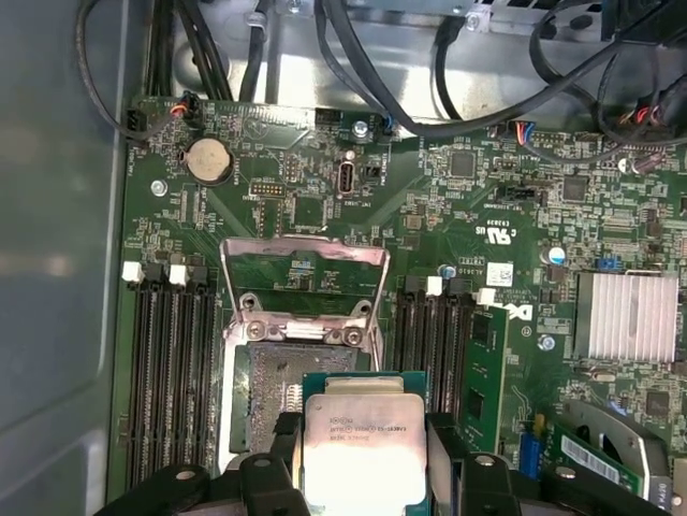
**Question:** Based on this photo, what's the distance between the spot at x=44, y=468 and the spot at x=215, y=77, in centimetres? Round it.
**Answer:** 19 cm

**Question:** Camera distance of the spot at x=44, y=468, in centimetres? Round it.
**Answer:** 16 cm

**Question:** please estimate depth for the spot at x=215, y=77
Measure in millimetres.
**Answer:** 215 mm

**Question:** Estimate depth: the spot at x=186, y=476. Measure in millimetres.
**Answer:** 104 mm

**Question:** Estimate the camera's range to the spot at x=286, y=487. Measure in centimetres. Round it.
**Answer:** 10 cm

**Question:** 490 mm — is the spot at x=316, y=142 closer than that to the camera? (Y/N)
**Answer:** Y

